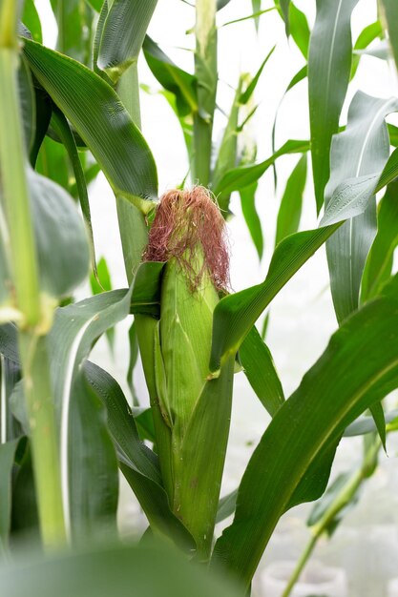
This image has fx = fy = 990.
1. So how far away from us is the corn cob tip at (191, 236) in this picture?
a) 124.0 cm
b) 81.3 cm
b) 81.3 cm
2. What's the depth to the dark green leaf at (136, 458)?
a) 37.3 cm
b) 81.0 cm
b) 81.0 cm
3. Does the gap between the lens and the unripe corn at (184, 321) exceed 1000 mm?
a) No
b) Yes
a) No
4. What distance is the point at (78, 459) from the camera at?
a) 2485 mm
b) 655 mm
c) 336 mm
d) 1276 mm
b) 655 mm
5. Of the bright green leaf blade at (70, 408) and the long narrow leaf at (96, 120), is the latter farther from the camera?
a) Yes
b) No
a) Yes
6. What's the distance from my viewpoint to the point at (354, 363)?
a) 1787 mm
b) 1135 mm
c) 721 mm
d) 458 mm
c) 721 mm
